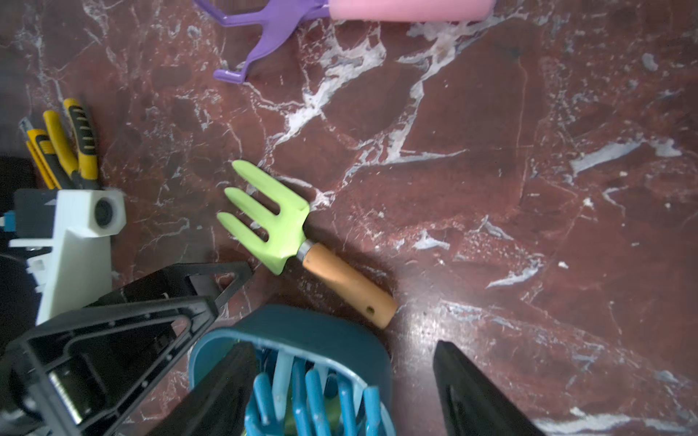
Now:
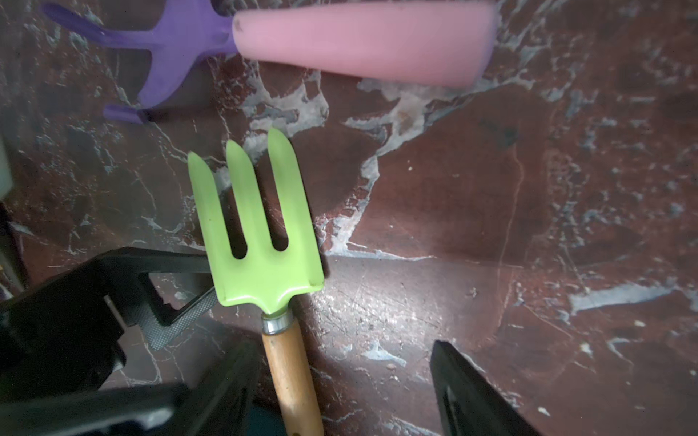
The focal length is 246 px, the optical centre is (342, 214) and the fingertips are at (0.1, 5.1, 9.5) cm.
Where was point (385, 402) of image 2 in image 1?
[432, 288]
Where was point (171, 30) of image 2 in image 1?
[277, 7]
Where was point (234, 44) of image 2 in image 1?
[327, 7]
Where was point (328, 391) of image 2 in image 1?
[385, 287]
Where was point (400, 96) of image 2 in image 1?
[437, 36]
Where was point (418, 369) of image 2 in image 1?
[459, 249]
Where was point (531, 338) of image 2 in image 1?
[546, 202]
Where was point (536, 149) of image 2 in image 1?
[534, 58]
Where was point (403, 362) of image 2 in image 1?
[447, 246]
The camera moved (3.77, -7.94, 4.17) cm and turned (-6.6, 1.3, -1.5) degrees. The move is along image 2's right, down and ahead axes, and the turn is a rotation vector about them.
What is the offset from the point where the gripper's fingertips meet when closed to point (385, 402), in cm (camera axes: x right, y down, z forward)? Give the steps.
In image 1: (432, 288)
Lens distortion: small
With the camera's turn undone = (432, 288) rotated by (6.6, -1.3, 1.5) degrees = (422, 260)
Disparity in y = 260 - 402 = -142 px
Pixels from centre = 260 - 214 = 46 px
Depth = (focal length · move down - pixels from centre · move ahead) / disparity = (246 · (-7.94) - 46 · 4.17) / (-142) = (-1953.24 - 191.82) / (-142) = -2145.06 / (-142) = 15.1 cm
Right of the camera ≈ 2.6 cm
Down from the camera ≈ 10.8 cm
From the fingertips = (right, down, depth) - fingertips = (2.6, 10.8, 15.1) - (0.1, 5.1, 9.5) = (2.5, 5.7, 5.6) cm
Between the fingers? no
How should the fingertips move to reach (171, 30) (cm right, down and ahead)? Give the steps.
In image 1: (277, 7)
Lens distortion: small
With the camera's turn undone = (277, 7) rotated by (6.6, -1.3, 1.5) degrees = (270, -51)
Disparity in x = 270 - 171 = 99 px
Pixels from centre = 270 - 342 = -72 px
Depth = (focal length · move right - pixels from centre · move ahead) / disparity = (246 · 3.77 - (-72) · 4.17) / 99 = (927.42 - (-300.24)) / 99 = 1227.66 / 99 = 12.4 cm
Right of the camera ≈ -8.7 cm
Down from the camera ≈ -8.7 cm
From the fingertips = (right, down, depth) - fingertips = (-8.7, -8.7, 12.4) - (0.1, 5.1, 9.5) = (-8.8, -13.8, 2.9) cm
Between the fingers? no
